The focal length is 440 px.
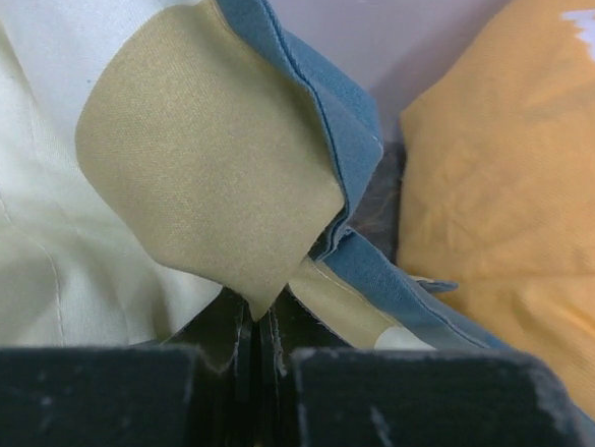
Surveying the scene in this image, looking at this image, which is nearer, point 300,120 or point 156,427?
point 156,427

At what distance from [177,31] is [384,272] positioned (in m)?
0.138

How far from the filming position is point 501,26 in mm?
378

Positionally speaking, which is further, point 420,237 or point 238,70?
point 420,237

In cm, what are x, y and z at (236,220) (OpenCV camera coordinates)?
(-1.3, -0.1, 9.5)

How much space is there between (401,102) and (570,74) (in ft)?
0.801

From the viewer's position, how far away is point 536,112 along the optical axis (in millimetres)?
333

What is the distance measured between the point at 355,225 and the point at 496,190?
226 mm

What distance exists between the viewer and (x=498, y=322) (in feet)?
0.995

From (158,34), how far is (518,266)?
0.290 metres

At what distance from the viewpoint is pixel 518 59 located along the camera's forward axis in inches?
13.95

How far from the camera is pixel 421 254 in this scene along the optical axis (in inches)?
15.16

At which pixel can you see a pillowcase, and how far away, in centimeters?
[566,177], 31.1 centimeters

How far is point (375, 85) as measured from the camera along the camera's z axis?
0.535m

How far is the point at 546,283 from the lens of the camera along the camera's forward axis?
0.964 ft

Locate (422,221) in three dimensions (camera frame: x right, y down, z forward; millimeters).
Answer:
(108, -2, 393)

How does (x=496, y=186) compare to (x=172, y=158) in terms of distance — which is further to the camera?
(x=496, y=186)

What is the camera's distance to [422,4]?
1.428 ft
